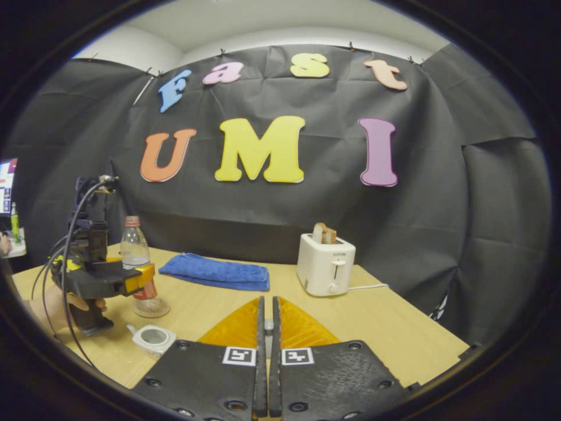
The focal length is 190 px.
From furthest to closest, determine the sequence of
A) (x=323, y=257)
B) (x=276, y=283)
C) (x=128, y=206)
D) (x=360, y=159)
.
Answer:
(x=128, y=206) → (x=360, y=159) → (x=276, y=283) → (x=323, y=257)

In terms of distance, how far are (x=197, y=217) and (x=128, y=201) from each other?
1.496 feet

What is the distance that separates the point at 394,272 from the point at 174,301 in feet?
2.37

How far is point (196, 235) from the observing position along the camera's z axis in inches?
27.36

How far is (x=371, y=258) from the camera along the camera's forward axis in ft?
2.03

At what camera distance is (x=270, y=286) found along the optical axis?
505 millimetres

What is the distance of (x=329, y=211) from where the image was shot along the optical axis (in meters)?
0.64

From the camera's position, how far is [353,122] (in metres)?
0.61

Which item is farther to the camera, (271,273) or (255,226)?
(255,226)

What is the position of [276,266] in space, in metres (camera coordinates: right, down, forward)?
(-0.013, 0.237, 0.666)

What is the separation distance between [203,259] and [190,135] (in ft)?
2.04

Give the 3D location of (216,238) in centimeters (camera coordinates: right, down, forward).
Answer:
(-24.8, 12.5, 69.1)

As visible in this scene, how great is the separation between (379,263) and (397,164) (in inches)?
16.16

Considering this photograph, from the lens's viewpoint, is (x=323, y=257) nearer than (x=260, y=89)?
Yes

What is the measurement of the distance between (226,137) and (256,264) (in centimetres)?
59.8

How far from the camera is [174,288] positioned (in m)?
0.42

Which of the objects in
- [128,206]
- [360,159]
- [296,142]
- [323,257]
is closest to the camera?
[323,257]

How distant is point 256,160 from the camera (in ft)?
2.24

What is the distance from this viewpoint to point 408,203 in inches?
21.85

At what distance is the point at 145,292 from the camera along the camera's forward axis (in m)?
0.26

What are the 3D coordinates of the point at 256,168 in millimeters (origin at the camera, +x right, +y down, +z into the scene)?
(-90, -178, 682)

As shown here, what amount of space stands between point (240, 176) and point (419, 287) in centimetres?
86.3

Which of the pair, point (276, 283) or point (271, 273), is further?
point (271, 273)
